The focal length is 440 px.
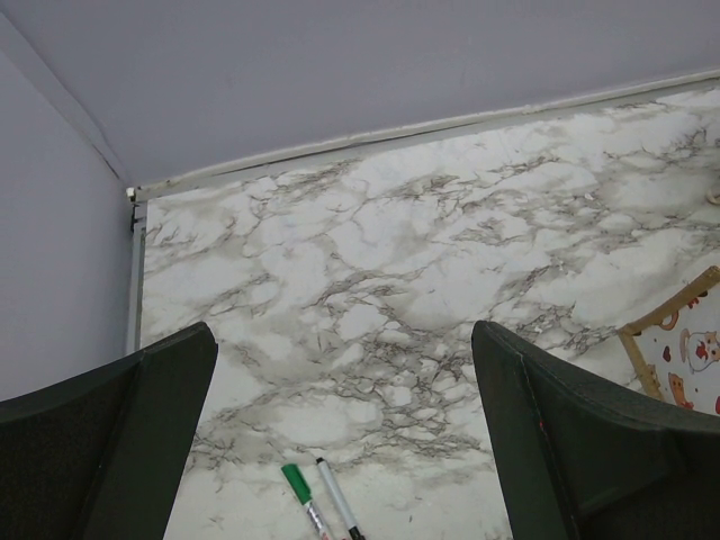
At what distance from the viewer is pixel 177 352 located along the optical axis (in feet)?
0.395

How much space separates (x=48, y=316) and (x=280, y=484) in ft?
0.946

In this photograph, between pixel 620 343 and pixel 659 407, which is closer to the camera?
pixel 659 407

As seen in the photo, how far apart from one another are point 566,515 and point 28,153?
1.874ft

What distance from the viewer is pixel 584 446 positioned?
0.247 ft

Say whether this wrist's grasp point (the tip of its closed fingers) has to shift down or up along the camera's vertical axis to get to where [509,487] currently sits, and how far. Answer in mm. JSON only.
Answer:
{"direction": "down", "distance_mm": 37}

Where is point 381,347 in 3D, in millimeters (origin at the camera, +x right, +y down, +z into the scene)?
(20, 81, 502)

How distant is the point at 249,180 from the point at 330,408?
346 millimetres

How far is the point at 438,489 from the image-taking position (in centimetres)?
43.0

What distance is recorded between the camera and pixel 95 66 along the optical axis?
1.660 feet

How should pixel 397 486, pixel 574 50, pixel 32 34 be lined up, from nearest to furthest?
pixel 397 486 < pixel 32 34 < pixel 574 50

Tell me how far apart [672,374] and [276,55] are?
1.815 feet

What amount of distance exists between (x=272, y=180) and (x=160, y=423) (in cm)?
55.3

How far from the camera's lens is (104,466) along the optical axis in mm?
86

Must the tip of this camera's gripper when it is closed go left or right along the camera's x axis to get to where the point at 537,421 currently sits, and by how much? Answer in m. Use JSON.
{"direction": "right", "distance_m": 0.045}

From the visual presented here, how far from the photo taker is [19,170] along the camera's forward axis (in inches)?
17.36

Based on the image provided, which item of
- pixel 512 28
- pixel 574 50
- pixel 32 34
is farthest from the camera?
pixel 574 50

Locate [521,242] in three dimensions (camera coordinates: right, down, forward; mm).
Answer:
(196, -42, 549)

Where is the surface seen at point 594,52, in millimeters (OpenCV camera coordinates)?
(322, -312, 609)

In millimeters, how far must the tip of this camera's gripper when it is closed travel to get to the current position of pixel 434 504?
349

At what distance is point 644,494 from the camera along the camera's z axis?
6.1 centimetres

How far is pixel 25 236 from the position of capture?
0.431 meters

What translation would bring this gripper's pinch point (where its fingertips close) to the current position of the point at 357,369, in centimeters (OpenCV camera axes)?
(-0.1, 8.6, 34.2)

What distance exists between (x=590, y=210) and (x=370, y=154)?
304mm

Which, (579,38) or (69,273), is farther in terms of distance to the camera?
(579,38)

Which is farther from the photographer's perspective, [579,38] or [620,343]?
[579,38]

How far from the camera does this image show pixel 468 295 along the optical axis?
1.713ft
